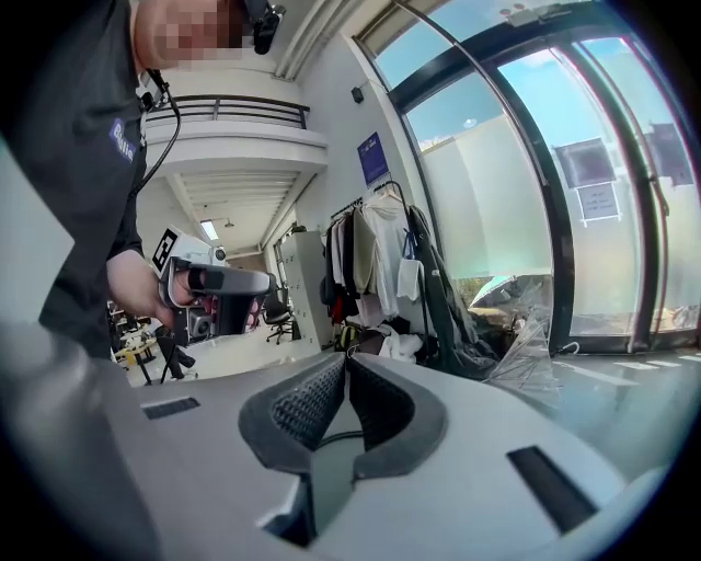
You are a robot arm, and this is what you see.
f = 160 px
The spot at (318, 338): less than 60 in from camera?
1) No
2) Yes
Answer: 1
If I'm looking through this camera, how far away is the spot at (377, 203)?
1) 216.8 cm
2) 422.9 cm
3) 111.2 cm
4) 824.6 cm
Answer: 3
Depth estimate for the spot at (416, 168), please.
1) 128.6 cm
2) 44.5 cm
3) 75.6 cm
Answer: 1
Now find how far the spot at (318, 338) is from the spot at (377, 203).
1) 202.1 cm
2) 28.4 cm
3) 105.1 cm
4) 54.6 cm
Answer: 1
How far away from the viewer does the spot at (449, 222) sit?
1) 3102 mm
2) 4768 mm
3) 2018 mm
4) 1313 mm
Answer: 4
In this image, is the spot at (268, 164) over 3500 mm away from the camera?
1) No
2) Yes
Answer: 1
